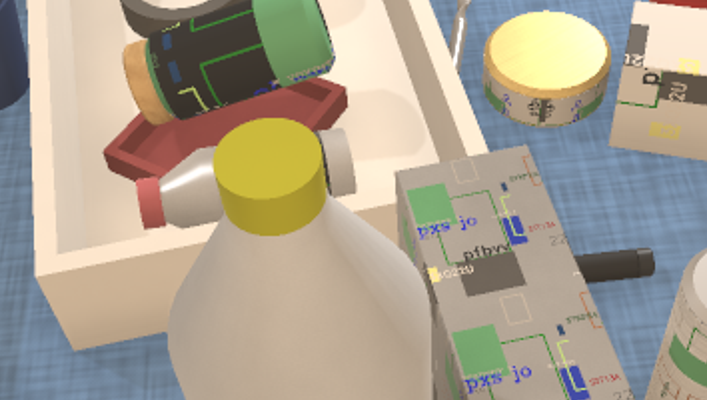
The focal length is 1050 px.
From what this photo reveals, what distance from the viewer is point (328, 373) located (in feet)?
1.026

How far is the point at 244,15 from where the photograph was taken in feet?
2.188

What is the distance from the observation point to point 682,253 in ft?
2.099

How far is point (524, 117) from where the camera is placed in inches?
27.85

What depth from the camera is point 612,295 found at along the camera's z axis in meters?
0.623
